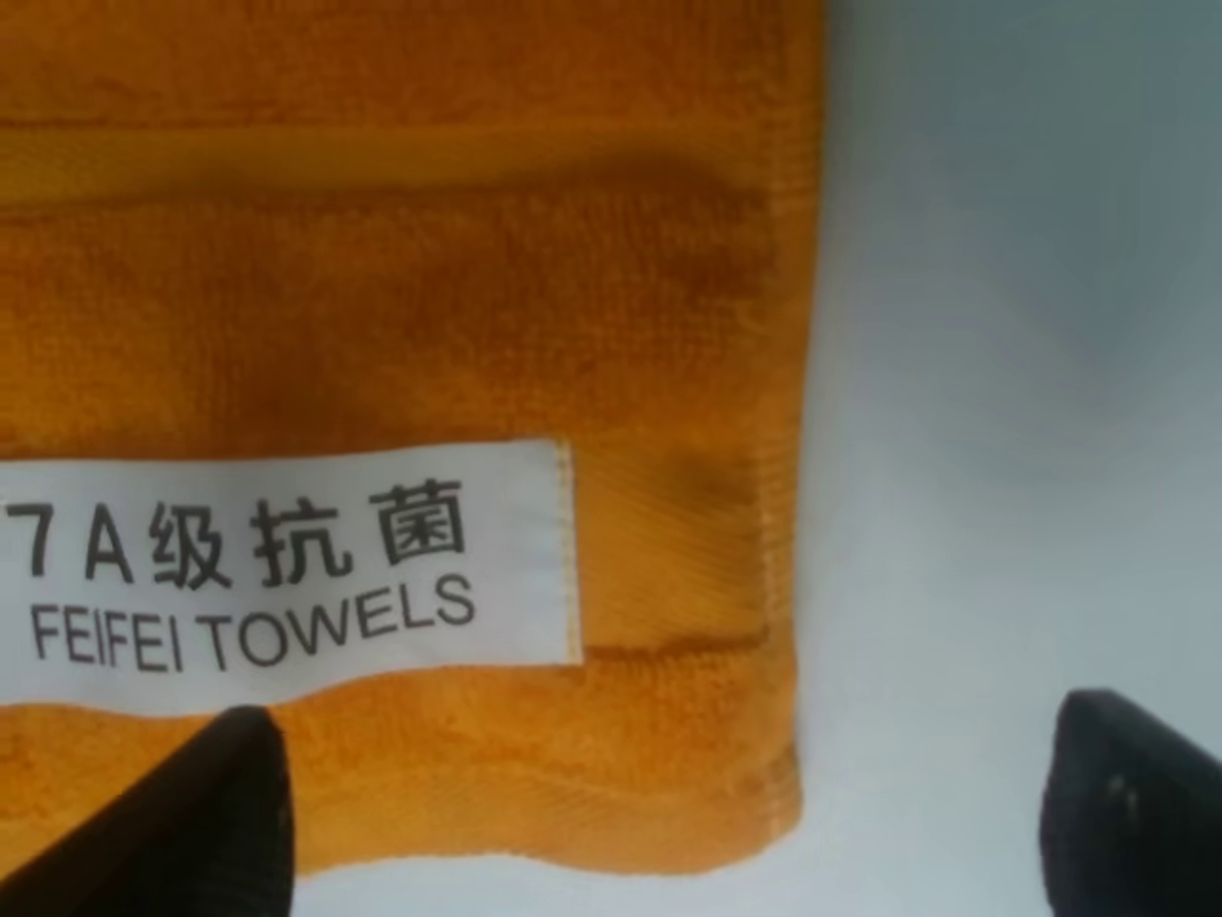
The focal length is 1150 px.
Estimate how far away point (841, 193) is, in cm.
13.6
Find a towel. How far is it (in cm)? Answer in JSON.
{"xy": [319, 228], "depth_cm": 13.3}
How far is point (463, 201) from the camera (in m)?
0.13
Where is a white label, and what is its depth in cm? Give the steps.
Location: (172, 587)
Edge pixels: (281, 461), (291, 698)
Size in the image = √((291 − 281)² + (698 − 461)²) = 237 px
Real size ≈ 2.9 cm
Depth = focal length × real size ÷ size in the image = 1150 × 2.9 ÷ 237 = 14.1 cm
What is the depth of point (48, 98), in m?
0.13
